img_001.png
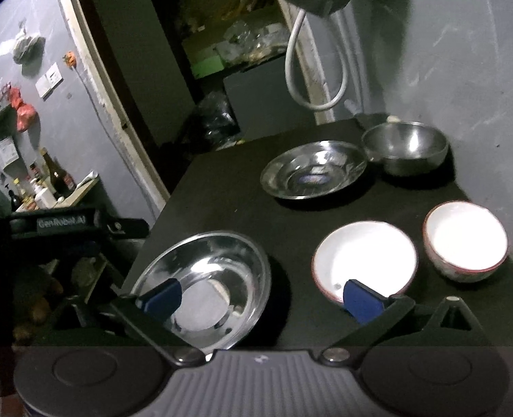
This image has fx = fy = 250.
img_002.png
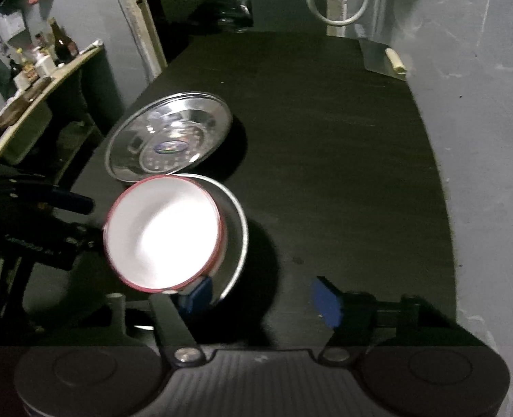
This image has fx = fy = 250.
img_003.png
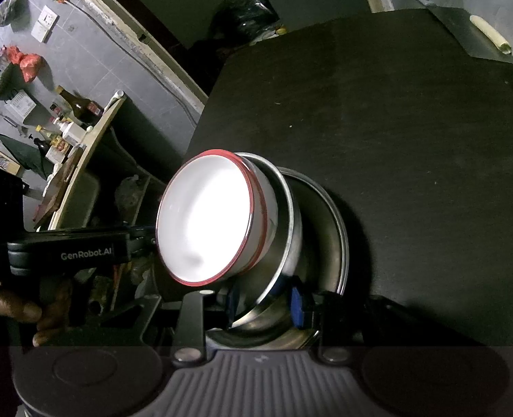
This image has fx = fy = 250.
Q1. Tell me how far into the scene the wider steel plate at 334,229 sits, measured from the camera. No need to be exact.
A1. 0.15 m

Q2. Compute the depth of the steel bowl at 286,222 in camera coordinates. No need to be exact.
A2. 0.13 m

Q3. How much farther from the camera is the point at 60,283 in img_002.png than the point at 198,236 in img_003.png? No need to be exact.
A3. 0.07 m

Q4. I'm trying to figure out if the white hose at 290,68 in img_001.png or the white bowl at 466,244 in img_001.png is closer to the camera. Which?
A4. The white bowl

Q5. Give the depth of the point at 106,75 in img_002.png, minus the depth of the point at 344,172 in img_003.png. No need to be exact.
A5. 0.72 m

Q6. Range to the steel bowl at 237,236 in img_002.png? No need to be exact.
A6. 0.17 m

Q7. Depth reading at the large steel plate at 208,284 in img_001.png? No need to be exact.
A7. 0.26 m

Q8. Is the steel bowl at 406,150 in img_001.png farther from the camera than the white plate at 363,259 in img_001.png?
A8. Yes

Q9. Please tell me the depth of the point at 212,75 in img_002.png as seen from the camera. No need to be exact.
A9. 0.41 m

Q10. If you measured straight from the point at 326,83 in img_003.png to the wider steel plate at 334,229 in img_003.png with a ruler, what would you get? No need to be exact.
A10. 0.22 m

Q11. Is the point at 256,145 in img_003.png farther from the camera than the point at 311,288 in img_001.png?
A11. Yes

